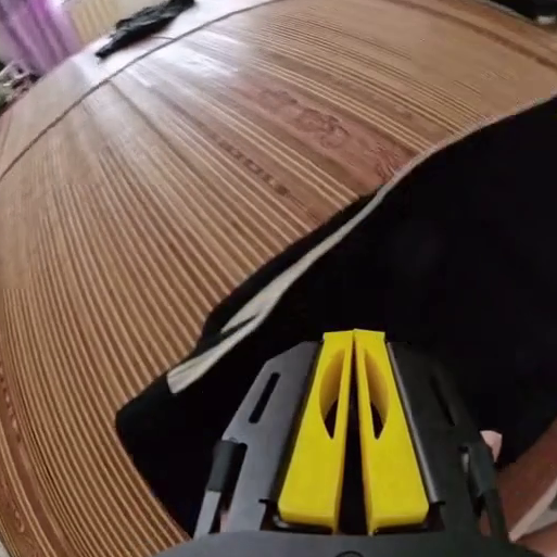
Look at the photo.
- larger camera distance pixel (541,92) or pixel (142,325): pixel (541,92)
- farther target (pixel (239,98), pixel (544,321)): pixel (239,98)
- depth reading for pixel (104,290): 0.520 m
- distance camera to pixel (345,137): 0.561 m
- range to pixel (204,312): 0.451 m
